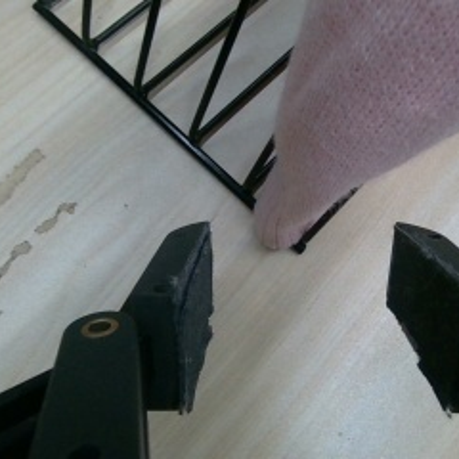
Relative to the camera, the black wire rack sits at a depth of 18.2 centimeters.
